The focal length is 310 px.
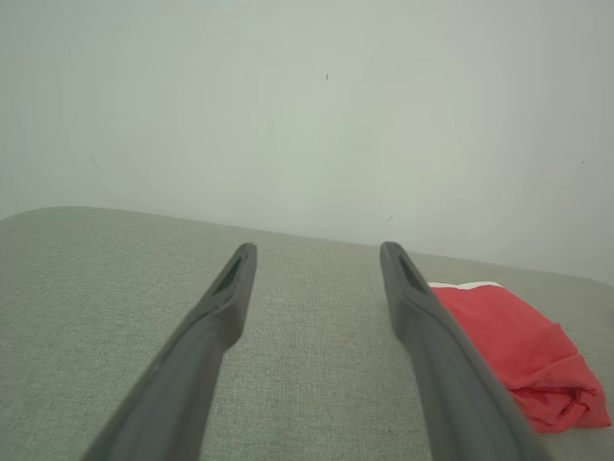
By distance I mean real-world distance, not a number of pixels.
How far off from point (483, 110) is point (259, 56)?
43.2 centimetres

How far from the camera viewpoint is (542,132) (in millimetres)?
607

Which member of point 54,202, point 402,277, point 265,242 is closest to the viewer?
point 402,277

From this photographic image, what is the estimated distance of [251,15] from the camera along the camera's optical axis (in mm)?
524

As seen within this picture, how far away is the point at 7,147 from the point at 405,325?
81.9 centimetres

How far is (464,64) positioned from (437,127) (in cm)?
11.5

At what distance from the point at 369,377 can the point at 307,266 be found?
17.4 cm

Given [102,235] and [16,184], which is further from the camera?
[16,184]

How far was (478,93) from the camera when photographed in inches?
22.74

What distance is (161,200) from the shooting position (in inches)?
25.23

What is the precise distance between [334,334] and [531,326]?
0.19 meters

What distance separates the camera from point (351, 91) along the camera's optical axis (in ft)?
1.88

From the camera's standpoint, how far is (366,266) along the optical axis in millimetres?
433

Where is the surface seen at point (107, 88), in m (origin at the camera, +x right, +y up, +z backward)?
(-0.359, 0.256, -0.562)

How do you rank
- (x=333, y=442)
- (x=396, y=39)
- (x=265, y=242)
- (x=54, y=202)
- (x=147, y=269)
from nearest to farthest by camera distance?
(x=333, y=442)
(x=147, y=269)
(x=265, y=242)
(x=396, y=39)
(x=54, y=202)

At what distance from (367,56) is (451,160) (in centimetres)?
26.0

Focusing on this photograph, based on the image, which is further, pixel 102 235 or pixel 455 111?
pixel 455 111

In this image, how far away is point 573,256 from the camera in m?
0.72

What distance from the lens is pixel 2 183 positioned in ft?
2.04

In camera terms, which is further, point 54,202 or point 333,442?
point 54,202

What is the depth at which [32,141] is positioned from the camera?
0.59 m

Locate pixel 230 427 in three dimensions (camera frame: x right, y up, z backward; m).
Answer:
(-0.053, -0.136, -0.206)

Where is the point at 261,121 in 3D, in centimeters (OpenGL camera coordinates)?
(-8.5, 20.4, -58.8)
